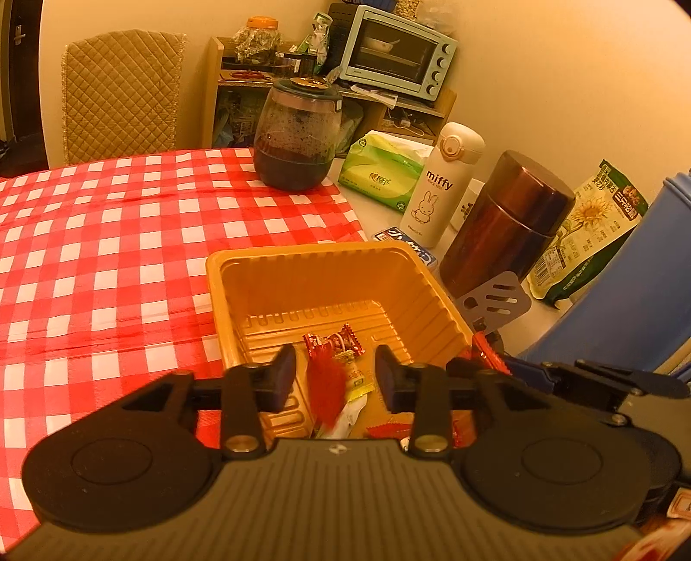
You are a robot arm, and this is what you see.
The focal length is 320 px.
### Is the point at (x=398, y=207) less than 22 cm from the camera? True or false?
false

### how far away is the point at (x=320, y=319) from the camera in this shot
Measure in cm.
32.6 cm

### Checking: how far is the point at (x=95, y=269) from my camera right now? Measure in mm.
285 mm

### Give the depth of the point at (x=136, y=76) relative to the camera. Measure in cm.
73.6 cm

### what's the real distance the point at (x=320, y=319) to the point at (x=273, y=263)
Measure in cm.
8.1 cm

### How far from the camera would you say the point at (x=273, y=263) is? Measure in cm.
28.3 cm

